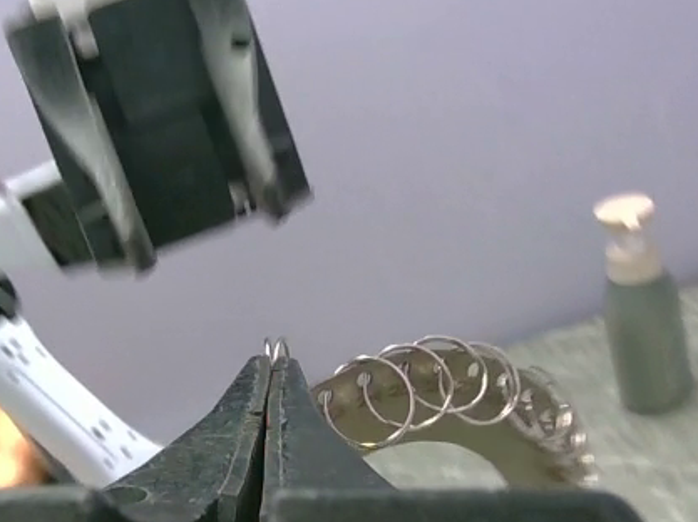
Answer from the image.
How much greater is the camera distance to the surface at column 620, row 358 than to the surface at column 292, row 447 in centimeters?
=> Just about 56.0 cm.
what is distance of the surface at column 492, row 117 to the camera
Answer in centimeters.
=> Looks like 76.0 cm.
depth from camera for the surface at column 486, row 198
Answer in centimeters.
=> Estimated at 79.5 cm.
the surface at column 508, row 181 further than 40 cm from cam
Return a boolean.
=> true
